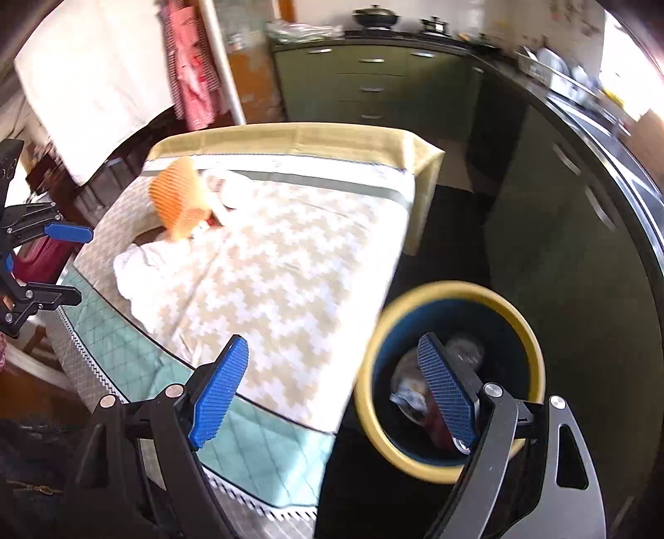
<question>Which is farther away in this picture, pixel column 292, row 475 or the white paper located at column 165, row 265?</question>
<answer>The white paper located at column 165, row 265.</answer>
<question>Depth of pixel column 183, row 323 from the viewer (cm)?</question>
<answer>24.2 centimetres.</answer>
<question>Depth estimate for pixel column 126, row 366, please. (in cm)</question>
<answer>21.7 centimetres.</answer>
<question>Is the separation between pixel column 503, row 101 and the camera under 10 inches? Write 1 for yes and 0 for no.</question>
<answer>0</answer>
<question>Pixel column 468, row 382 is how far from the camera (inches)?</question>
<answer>2.8 inches.</answer>
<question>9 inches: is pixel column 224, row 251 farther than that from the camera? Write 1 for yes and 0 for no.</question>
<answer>1</answer>
